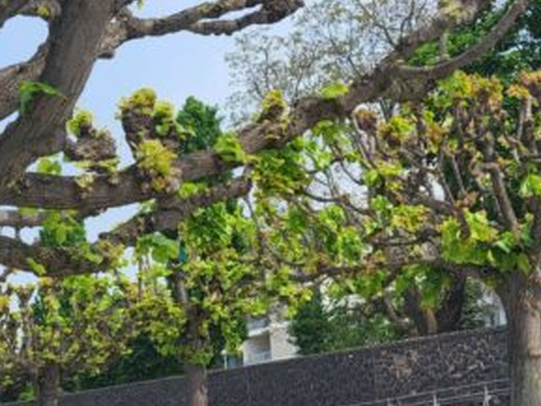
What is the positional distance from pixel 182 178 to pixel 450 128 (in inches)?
254

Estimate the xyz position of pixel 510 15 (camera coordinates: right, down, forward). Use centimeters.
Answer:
(176, -138, 733)

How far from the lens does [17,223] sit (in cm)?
582

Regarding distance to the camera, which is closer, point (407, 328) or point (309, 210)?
point (309, 210)

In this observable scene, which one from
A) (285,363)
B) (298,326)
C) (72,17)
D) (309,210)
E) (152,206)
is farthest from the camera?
(298,326)

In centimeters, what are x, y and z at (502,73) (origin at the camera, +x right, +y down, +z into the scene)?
(635, -354, 2729)

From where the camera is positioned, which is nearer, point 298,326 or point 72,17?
point 72,17

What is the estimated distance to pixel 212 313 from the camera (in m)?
16.6

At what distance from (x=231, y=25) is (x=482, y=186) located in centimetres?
415

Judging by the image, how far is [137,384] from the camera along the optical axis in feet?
124

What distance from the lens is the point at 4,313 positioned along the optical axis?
2450 centimetres

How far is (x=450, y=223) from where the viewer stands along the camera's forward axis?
10.1 meters

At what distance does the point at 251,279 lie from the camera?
15656mm

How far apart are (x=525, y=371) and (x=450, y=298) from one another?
63.8ft

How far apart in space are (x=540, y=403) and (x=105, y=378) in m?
37.8

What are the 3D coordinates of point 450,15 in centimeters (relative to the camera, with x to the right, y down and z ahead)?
(130, -136, 728)

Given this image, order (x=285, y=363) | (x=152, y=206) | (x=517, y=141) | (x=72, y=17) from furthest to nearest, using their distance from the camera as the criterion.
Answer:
(x=285, y=363), (x=517, y=141), (x=152, y=206), (x=72, y=17)

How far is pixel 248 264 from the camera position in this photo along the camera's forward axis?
47.3ft

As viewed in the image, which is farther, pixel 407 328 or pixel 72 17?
pixel 407 328

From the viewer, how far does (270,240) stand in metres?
14.7

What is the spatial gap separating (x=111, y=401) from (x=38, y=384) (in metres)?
15.6

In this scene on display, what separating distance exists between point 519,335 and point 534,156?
2007mm

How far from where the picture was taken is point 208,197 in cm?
598
